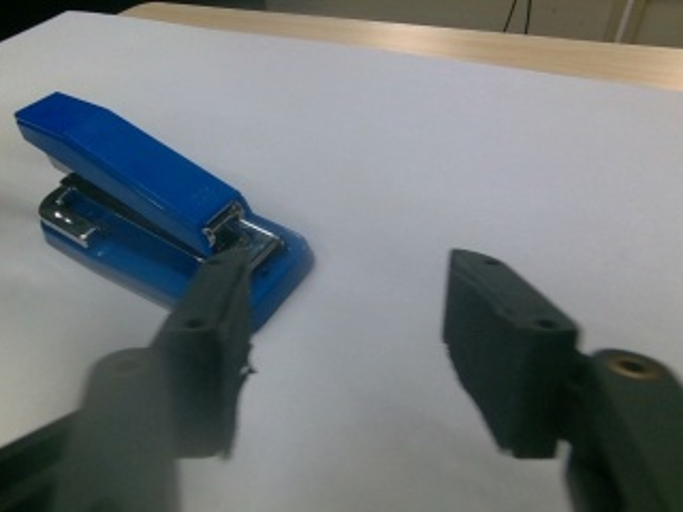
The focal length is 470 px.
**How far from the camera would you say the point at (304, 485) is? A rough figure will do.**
13 centimeters.

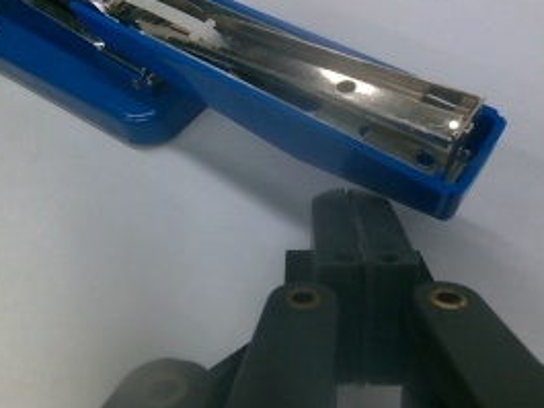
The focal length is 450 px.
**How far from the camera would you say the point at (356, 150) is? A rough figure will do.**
9 centimeters.

